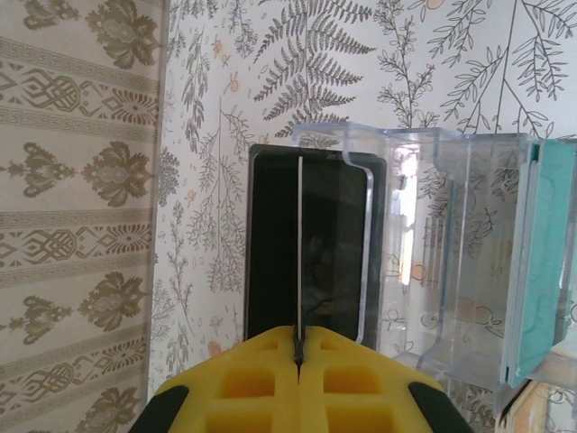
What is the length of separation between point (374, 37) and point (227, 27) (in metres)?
0.139

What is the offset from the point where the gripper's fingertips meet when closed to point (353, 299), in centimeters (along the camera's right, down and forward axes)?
(2.3, -0.2, 4.4)

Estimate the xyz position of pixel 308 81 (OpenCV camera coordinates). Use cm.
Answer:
(1.2, -9.5, 24.5)

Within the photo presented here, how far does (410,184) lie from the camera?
20.5 cm

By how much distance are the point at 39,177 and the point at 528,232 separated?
36.7 cm

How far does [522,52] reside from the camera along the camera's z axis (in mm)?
169

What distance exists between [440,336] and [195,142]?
25.5 cm

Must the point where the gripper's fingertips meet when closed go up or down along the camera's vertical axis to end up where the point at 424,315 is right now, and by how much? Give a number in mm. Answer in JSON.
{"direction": "down", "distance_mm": 23}

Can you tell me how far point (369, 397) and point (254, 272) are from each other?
7.2cm

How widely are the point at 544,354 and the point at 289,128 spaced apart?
19.7cm

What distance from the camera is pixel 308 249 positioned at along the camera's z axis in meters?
0.129

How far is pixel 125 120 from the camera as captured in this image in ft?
1.192

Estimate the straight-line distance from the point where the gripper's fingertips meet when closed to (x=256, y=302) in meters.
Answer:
0.034

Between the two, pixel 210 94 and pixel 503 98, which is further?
pixel 210 94

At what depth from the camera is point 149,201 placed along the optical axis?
40.1 centimetres

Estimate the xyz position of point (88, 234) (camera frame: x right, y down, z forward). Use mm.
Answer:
(-206, 17, 355)

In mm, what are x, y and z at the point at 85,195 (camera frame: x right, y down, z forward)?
(-205, -22, 346)

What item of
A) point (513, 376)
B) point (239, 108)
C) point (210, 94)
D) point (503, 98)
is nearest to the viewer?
point (513, 376)

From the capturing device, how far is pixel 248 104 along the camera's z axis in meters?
0.282

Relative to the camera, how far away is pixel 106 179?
14.13 inches

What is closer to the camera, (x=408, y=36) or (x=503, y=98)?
(x=503, y=98)

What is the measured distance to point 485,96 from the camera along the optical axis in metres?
0.179

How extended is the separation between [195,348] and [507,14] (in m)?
0.347

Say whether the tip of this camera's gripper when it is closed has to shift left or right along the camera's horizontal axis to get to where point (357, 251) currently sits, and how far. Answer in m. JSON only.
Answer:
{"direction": "right", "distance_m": 0.024}

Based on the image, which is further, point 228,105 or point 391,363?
point 228,105

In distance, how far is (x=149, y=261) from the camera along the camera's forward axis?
41.5 cm

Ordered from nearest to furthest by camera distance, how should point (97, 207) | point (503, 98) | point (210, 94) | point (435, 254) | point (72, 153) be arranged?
1. point (503, 98)
2. point (435, 254)
3. point (210, 94)
4. point (72, 153)
5. point (97, 207)
